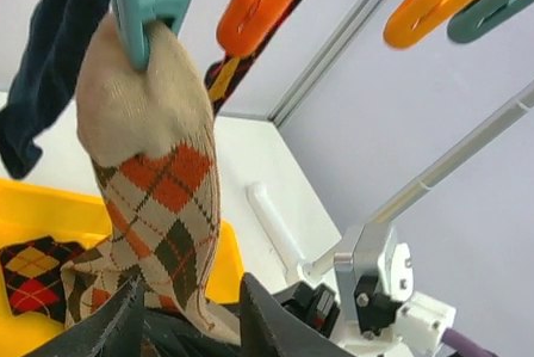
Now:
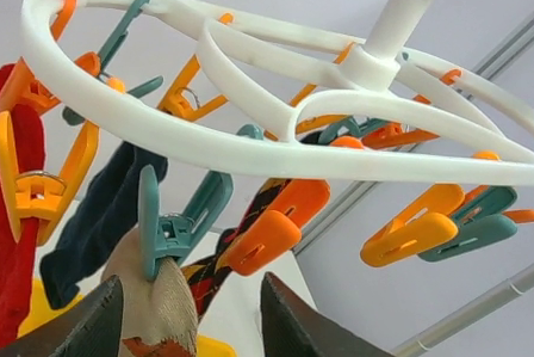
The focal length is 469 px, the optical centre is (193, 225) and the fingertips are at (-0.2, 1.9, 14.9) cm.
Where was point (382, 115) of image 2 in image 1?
out of view
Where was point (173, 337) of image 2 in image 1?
[186, 139]
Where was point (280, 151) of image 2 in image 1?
out of view
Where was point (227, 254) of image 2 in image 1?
[221, 22]
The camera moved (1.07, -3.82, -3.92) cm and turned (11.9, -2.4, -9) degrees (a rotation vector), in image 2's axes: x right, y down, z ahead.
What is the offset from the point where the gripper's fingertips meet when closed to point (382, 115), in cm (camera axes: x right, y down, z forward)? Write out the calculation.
Same point in image 1: out of view, so can't triangulate
Estimated depth ≈ 21.8 cm
Right of the camera = (x - centre x) * depth / focal length = (382 - 193) * 21.8 / 469 = 8.8 cm
Down from the camera = (y - centre y) * depth / focal length = (115 - 225) * 21.8 / 469 = -5.1 cm
Offset = (right, down, depth) - fingertips = (8.8, -5.1, 21.8) - (-0.2, 1.9, 14.9) = (9.0, -7.0, 6.9) cm
Between the fingers? no
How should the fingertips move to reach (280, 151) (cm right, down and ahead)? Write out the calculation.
Same point in image 1: out of view, so can't triangulate
Estimated depth ≈ 14.8 cm
Right of the camera = (x - centre x) * depth / focal length = (280 - 193) * 14.8 / 469 = 2.7 cm
Down from the camera = (y - centre y) * depth / focal length = (151 - 225) * 14.8 / 469 = -2.3 cm
Offset = (right, down, depth) - fingertips = (2.7, -2.3, 14.8) - (-0.2, 1.9, 14.9) = (2.9, -4.2, -0.1) cm
Between the fingers? no
